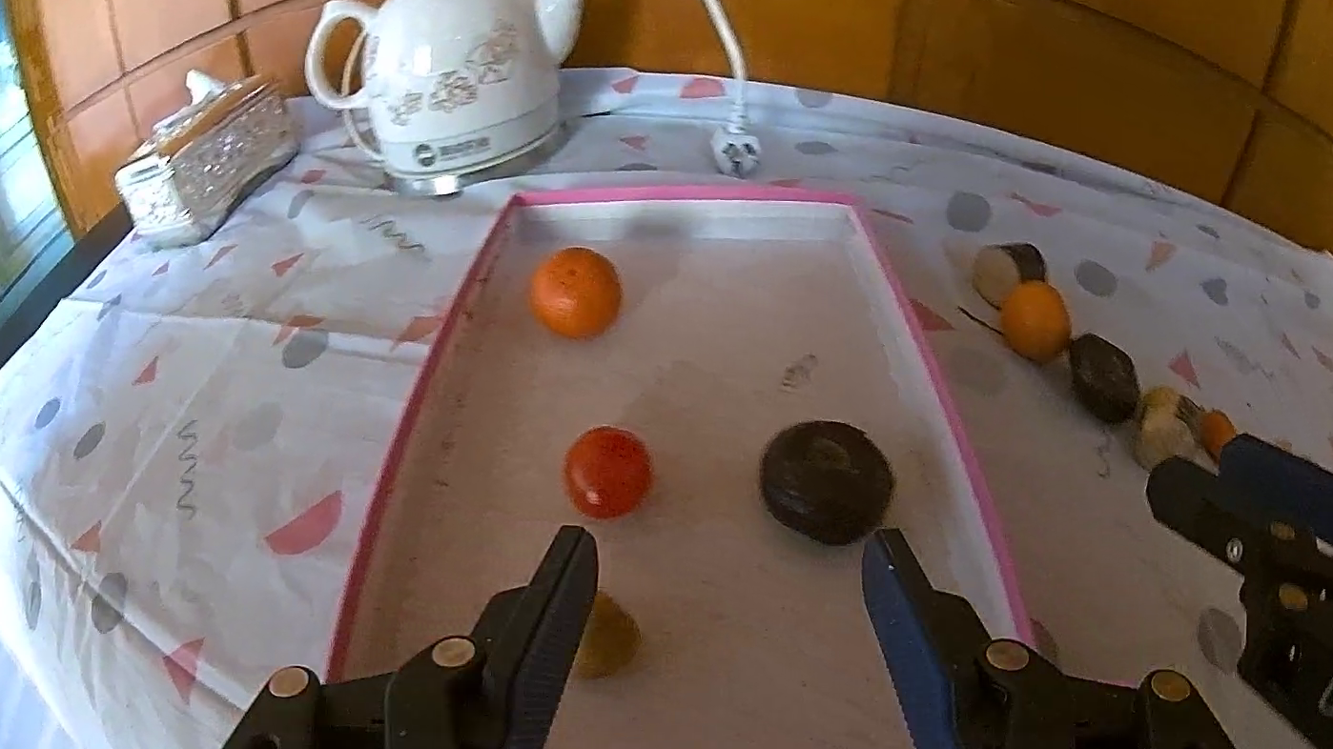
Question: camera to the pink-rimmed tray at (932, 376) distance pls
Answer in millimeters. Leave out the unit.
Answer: 208

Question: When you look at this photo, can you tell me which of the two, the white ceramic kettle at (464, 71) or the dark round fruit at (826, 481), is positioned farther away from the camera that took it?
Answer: white ceramic kettle

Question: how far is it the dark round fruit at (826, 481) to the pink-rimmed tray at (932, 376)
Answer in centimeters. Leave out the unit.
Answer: 6.4

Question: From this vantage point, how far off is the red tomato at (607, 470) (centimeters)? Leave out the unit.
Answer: 17.7

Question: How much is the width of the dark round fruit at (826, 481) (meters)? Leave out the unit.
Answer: 0.044

